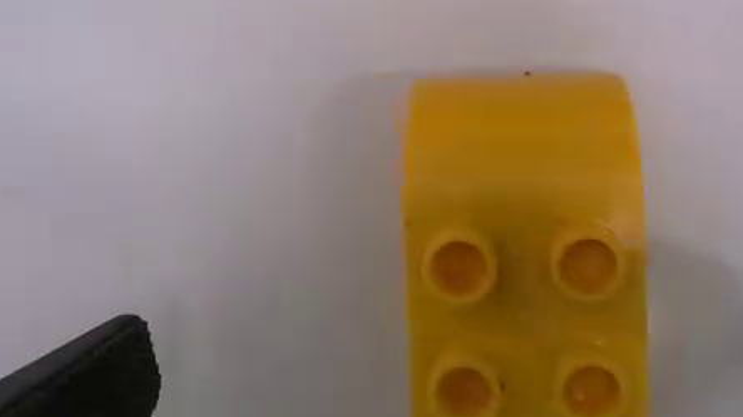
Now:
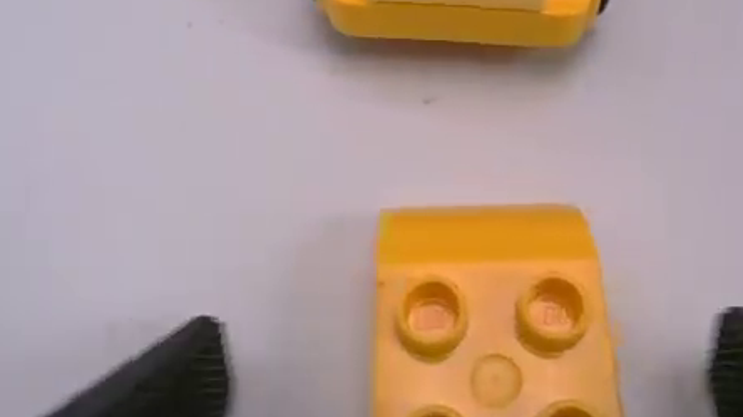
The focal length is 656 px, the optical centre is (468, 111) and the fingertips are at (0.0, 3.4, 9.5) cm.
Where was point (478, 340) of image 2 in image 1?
[508, 277]
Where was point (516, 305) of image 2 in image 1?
[546, 247]
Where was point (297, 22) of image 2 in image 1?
out of view
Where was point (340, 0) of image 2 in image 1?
out of view
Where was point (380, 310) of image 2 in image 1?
[407, 249]
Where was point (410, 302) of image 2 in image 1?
[440, 237]
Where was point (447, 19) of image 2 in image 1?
out of view
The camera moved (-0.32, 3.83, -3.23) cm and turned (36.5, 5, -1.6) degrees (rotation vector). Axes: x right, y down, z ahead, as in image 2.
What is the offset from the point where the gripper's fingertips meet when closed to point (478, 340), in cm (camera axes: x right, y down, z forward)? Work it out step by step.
In image 1: (508, 277)
Lens distortion: small
With the camera's turn undone = (508, 277) rotated by (-36.5, -5, 1.6) degrees = (439, 913)
Parallax in y = 913 − 340 = 573 px
Pixels from centre = 913 − 111 = 802 px
Depth = (focal length × move down − pixels from centre × move ahead) ÷ parallax = (656 × 3.83 − 802 × (-3.23)) ÷ 573 = (2512.48 − (-2590.46)) ÷ 573 = 5102.94 ÷ 573 = 8.9 cm
Right of the camera = (x − centre x) × depth ÷ focal length = (478 − 468) × 8.9 ÷ 656 = 0.1 cm
Down from the camera = (y − centre y) × depth ÷ focal length = (340 − 111) × 8.9 ÷ 656 = 3.1 cm
From the fingertips = (right, down, depth) − fingertips = (0.1, 3.1, 8.9) − (0.0, 3.4, 9.5) = (0.1, -0.3, -0.6) cm
Between the fingers? yes
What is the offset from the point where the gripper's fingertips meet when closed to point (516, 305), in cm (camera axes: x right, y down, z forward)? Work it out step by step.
In image 1: (546, 247)
Lens distortion: small
With the camera's turn undone = (546, 247) rotated by (-36.5, -5, 1.6) degrees = (495, 844)
Parallax in y = 844 − 305 = 539 px
Pixels from centre = 844 − 111 = 733 px
Depth = (focal length × move down − pixels from centre × move ahead) ÷ parallax = (656 × 3.83 − 733 × (-3.23)) ÷ 539 = (2512.48 − (-2367.59)) ÷ 539 = 4880.07 ÷ 539 = 9.1 cm
Right of the camera = (x − centre x) × depth ÷ focal length = (516 − 468) × 9.1 ÷ 656 = 0.7 cm
Down from the camera = (y − centre y) × depth ÷ focal length = (305 − 111) × 9.1 ÷ 656 = 2.7 cm
From the fingertips = (right, down, depth) − fingertips = (0.7, 2.7, 9.1) − (0.0, 3.4, 9.5) = (0.7, -0.7, -0.4) cm
Between the fingers? yes
